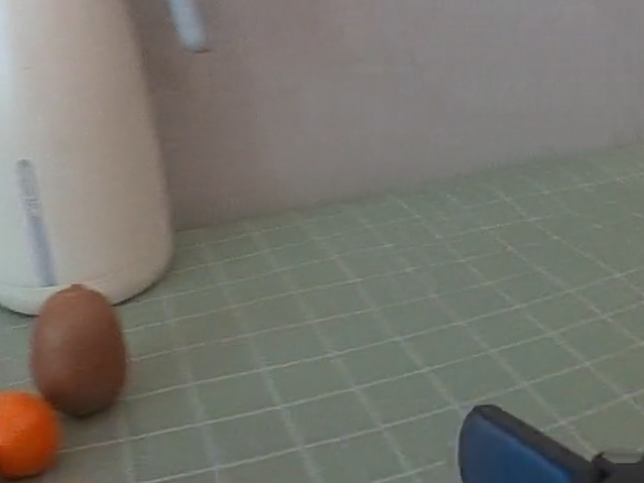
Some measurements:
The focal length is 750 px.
**Question:** Which sits in front relative to the camera, the brown oval fruit at <77, 338> or the white jug at <48, 114>?
**Answer:** brown oval fruit

**Question:** To pick up the brown oval fruit at <77, 338>, how wide is it across, in cm? A rough figure will do.
**Answer:** 4

**Question:** How far is it from the brown oval fruit at <77, 338> over to the white jug at <48, 114>, in cm? A rough figure will do.
**Answer:** 14

